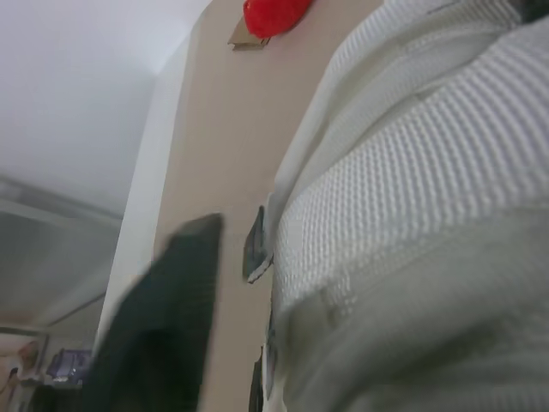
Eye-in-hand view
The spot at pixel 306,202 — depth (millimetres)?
74 mm
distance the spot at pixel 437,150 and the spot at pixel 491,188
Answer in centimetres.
1.3 cm
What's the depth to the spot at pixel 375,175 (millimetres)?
71 mm
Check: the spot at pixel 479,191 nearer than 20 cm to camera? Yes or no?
yes
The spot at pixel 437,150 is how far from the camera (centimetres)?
7.2 cm
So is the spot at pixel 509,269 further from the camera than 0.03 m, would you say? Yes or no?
yes
